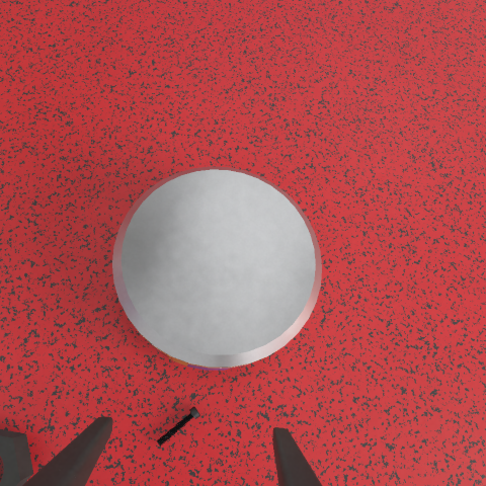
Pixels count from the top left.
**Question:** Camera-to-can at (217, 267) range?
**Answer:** approximately 15.1 centimetres

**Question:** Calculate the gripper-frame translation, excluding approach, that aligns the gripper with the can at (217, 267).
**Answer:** right: 0.6 centimetres / up: 4.5 centimetres

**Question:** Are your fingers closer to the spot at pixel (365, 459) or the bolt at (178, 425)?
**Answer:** the bolt at (178, 425)

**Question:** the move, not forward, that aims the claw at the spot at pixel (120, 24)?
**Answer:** left: 5.7 centimetres / up: 17.7 centimetres

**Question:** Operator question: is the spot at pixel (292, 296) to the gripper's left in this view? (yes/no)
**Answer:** no

